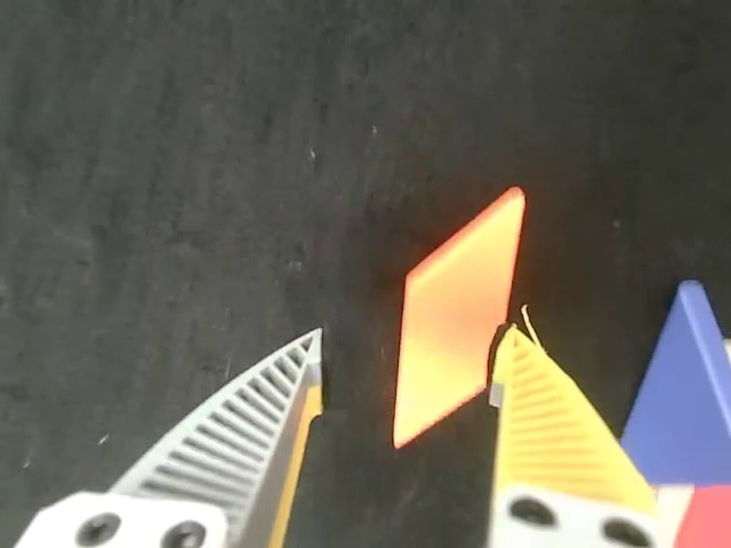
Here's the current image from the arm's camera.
Q1. Pixel (x=25, y=251) and pixel (x=358, y=460): which one is nearer to the camera? Answer in JSON.
A1. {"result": "pixel (x=25, y=251)"}

Q2. Now determine: pixel (x=315, y=270) or pixel (x=354, y=508), which is farther from the camera? Answer in JSON.
A2. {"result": "pixel (x=354, y=508)"}

Q3. Along the viewing direction, how far away is pixel (x=612, y=224)? Measure in millimetres. Answer in JSON.
A3. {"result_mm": 133}

Q4. how far away is pixel (x=241, y=356) from the camera in this shot
Measure in millimetres. Answer in JSON.
A4. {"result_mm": 143}

